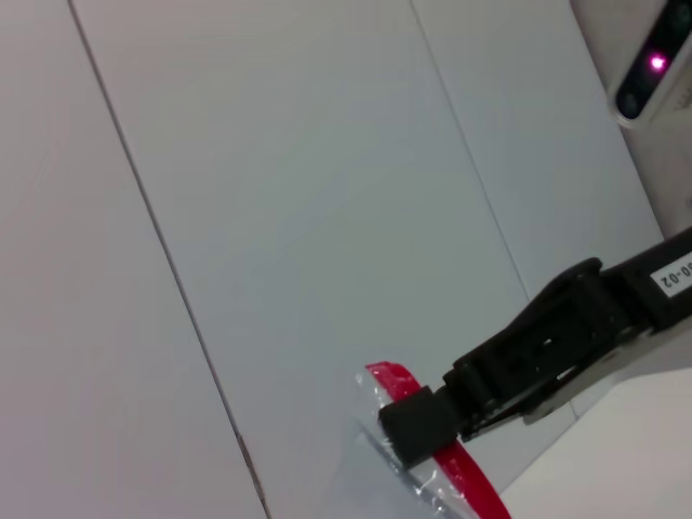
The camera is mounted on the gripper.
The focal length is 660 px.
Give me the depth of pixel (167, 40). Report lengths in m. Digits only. 0.454
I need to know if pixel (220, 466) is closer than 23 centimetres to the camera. no
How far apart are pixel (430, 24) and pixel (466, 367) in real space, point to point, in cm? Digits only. 54.9
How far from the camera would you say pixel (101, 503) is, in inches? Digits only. 14.1
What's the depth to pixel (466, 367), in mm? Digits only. 176
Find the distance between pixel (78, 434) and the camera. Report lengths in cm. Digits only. 36.0
